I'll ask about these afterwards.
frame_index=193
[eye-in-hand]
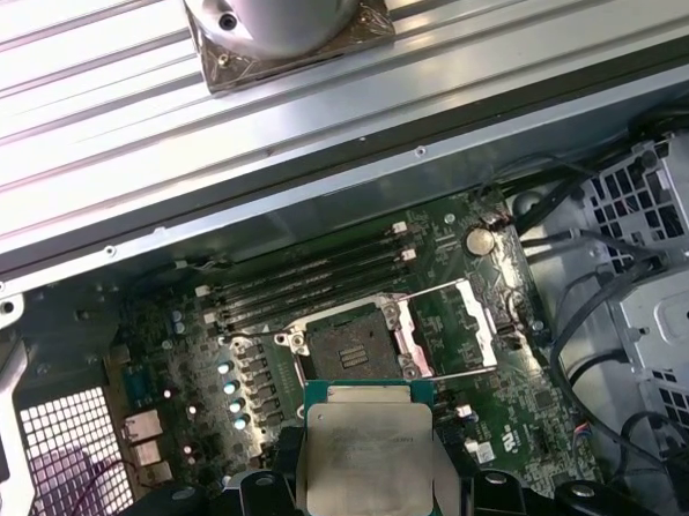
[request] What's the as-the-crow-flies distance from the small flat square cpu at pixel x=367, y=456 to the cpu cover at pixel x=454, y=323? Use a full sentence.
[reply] The cpu cover at pixel x=454, y=323 lies at a distance from the small flat square cpu at pixel x=367, y=456 of about 7.7 inches.
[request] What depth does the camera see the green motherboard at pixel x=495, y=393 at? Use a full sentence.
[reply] In camera coordinates, the green motherboard at pixel x=495, y=393 has a depth of 12.9 inches.
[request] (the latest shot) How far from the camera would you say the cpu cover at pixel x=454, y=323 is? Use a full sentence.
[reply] Along the camera's viewing axis, the cpu cover at pixel x=454, y=323 is 13.1 inches out.
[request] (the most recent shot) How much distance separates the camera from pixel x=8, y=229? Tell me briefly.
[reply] The photo places pixel x=8, y=229 at a depth of 14.1 inches.
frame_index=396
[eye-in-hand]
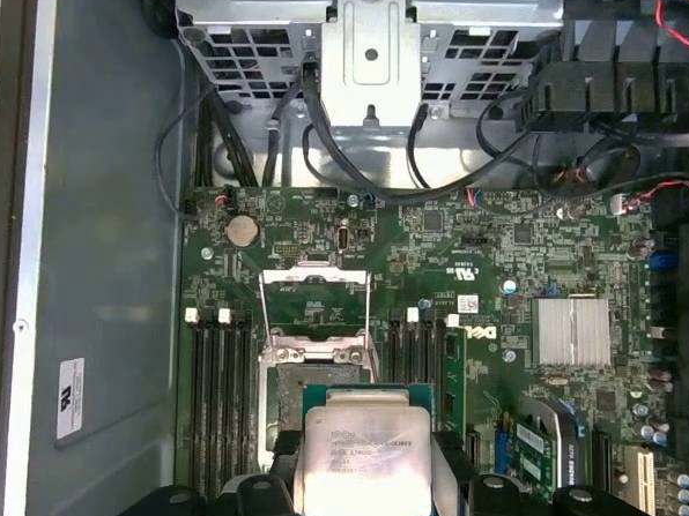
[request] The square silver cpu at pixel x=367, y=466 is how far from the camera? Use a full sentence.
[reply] The camera is separated from the square silver cpu at pixel x=367, y=466 by 6.0 inches.
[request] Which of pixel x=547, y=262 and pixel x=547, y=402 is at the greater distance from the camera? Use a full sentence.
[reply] Measured from the camera, the farther of pixel x=547, y=262 and pixel x=547, y=402 is pixel x=547, y=262.
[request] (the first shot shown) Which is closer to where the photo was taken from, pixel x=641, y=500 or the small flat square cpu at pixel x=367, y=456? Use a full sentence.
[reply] Weighing pixel x=641, y=500 against the small flat square cpu at pixel x=367, y=456 for camera distance, the nearer is the small flat square cpu at pixel x=367, y=456.
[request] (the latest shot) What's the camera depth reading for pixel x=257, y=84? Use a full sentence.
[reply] Seen from the camera, pixel x=257, y=84 lies at a depth of 11.6 inches.
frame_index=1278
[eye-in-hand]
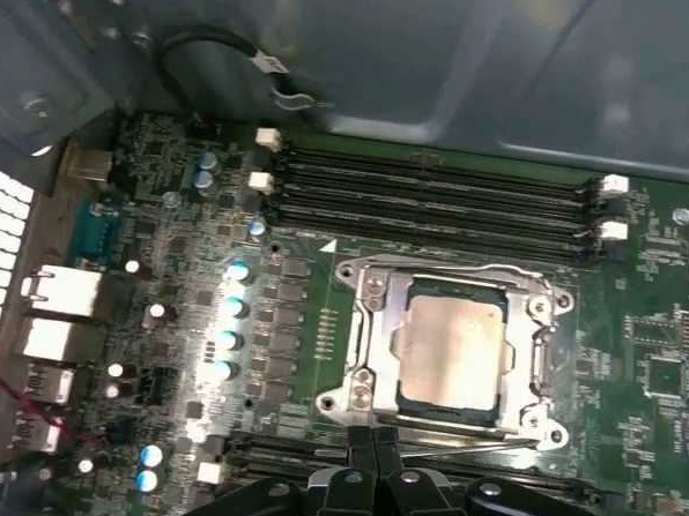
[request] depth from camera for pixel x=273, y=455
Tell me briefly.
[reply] The distance from the camera to pixel x=273, y=455 is 7.1 inches.
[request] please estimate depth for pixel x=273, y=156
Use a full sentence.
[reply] From where the picture was taken, pixel x=273, y=156 is about 7.6 inches away.
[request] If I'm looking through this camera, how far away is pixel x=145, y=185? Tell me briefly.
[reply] From the lens, pixel x=145, y=185 is about 8.1 inches away.
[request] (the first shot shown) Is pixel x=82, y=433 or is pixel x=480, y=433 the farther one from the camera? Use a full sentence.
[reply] Comparing pixel x=82, y=433 with pixel x=480, y=433, the object at greater depth is pixel x=480, y=433.
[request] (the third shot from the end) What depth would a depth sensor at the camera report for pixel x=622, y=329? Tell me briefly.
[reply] Pixel x=622, y=329 is at a depth of 10.2 inches.
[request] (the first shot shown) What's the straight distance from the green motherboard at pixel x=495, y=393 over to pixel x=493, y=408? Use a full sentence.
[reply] The segment joining the green motherboard at pixel x=495, y=393 and pixel x=493, y=408 has a length of 0.5 inches.
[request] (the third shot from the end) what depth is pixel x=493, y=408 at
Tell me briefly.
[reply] The camera sees pixel x=493, y=408 at a depth of 12.9 inches.
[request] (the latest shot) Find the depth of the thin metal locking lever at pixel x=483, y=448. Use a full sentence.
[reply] The photo places the thin metal locking lever at pixel x=483, y=448 at a depth of 7.1 inches.
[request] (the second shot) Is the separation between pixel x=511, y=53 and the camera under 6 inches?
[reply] no
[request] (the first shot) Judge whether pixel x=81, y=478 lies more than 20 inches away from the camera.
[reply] no
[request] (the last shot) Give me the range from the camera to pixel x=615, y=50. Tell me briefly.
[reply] The camera depth at pixel x=615, y=50 is 5.6 inches.
